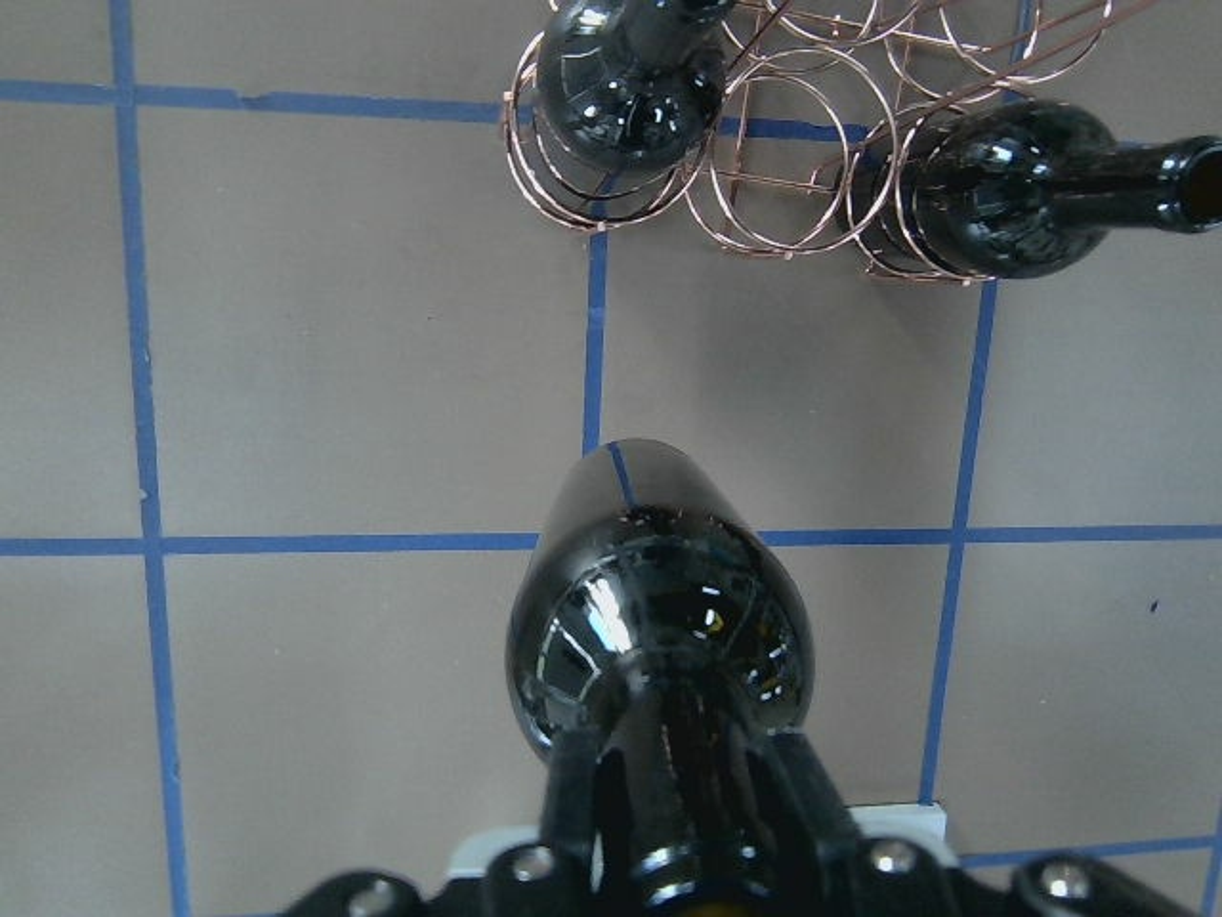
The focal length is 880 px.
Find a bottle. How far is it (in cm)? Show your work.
Pixel: (1012, 190)
Edges: (1041, 102), (1041, 276)
Apparent size = 276 - 102 = 174 px
Real size ≈ 6.9 cm
Depth = focal length * real size / apparent size = 880 * 6.9 / 174 = 34.9 cm
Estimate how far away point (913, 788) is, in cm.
60.0
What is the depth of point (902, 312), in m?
0.526
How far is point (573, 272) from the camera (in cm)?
49.4
